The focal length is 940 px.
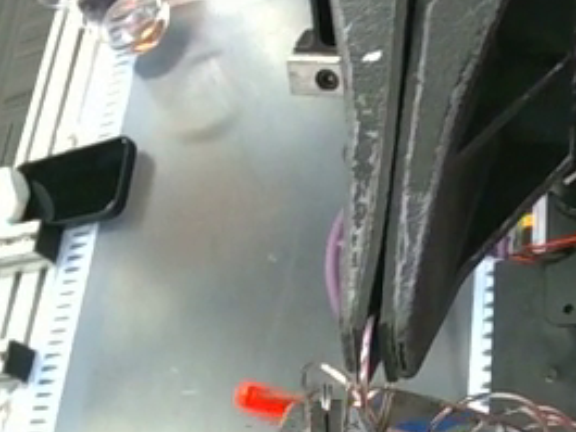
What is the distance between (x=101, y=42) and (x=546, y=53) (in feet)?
2.570

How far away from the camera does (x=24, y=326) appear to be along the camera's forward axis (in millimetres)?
790

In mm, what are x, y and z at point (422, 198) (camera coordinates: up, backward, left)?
(3, -156, -23)

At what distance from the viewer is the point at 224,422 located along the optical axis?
2.101ft

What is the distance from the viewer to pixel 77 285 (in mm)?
780

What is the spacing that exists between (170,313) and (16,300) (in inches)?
6.83

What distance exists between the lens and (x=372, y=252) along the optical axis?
6.19 inches

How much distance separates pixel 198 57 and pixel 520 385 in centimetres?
43.8

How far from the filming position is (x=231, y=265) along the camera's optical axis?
0.706 metres

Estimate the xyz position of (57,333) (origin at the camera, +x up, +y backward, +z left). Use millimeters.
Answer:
(-97, -766, 186)

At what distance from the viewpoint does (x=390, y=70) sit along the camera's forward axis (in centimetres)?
16.2

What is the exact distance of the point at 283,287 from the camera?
67.1 centimetres

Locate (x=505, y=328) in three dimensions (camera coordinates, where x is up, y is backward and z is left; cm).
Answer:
(-7.0, -56.5, -13.4)

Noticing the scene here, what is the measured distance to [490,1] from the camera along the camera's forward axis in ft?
0.520

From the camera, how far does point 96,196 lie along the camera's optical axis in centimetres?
79.9

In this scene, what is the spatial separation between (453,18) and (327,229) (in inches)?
20.36
